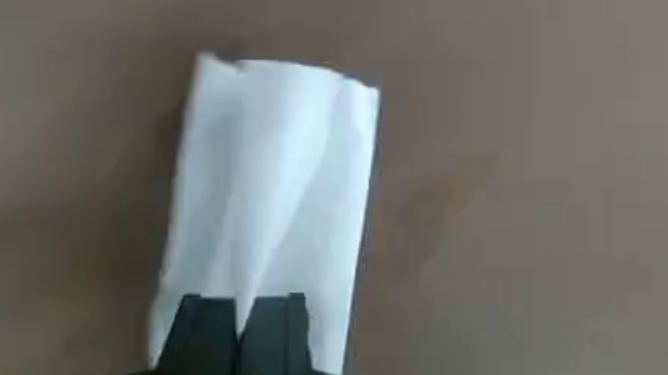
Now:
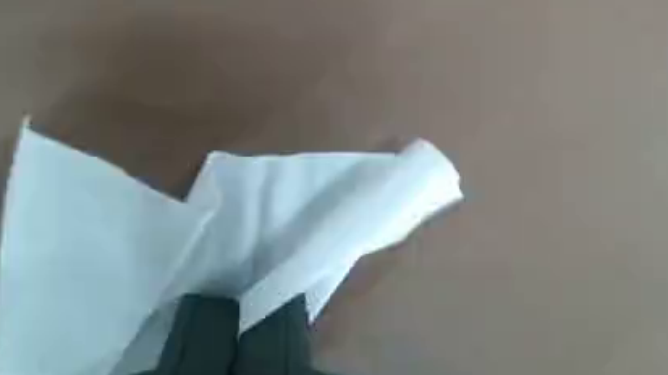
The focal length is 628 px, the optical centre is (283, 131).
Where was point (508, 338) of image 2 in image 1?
[594, 250]
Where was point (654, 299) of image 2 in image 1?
out of view
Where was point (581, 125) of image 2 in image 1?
[659, 56]
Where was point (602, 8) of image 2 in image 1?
out of view
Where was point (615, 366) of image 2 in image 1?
out of view
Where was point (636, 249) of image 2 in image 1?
out of view
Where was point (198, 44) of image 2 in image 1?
out of view
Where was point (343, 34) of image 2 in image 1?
out of view
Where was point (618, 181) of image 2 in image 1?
out of view
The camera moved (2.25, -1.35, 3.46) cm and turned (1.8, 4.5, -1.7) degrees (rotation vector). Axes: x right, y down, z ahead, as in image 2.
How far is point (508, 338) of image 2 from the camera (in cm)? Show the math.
Match in image 1: (594, 250)
Lens distortion: small
With the camera's turn undone = (594, 250) rotated by (-1.8, -4.5, 1.7) degrees = (533, 274)
Disparity in y = 274 - 338 = -64 px
Pixels from centre = 274 - 131 = 143 px
Depth = (focal length × move down - pixels from centre × move ahead) / disparity = (628 × (-1.35) - 143 × 3.46) / (-64) = (-847.8 - 494.78) / (-64) = -1342.58 / (-64) = 21.0 cm
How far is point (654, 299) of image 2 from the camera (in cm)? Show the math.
Match in image 1: out of view, so can't triangulate
Estimated depth ≈ 22.6 cm
